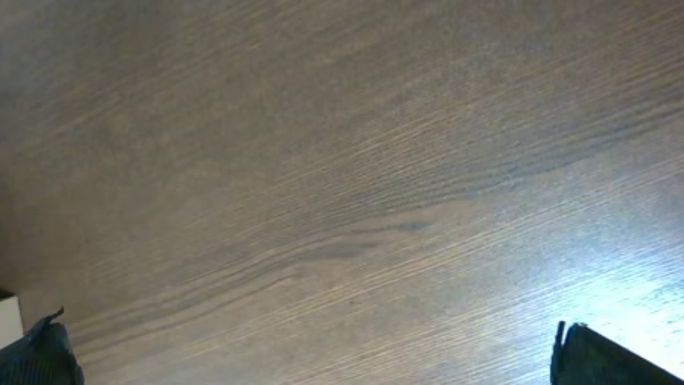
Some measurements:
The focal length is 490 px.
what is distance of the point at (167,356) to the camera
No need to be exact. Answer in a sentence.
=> The z-distance from the camera to the point at (167,356) is 0.39 m.
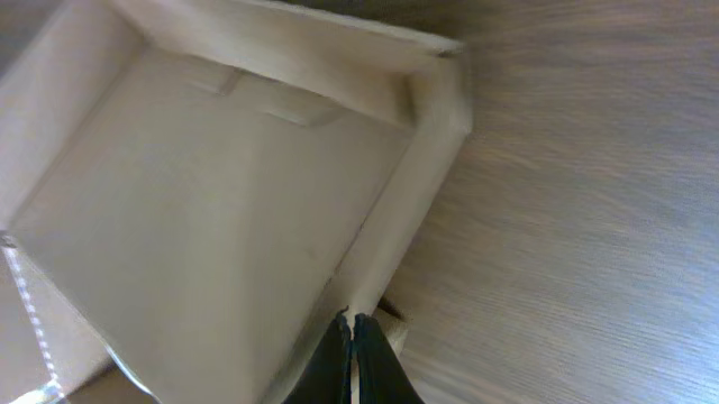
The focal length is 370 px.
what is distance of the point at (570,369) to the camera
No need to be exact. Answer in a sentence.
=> The z-distance from the camera to the point at (570,369) is 0.14 m.
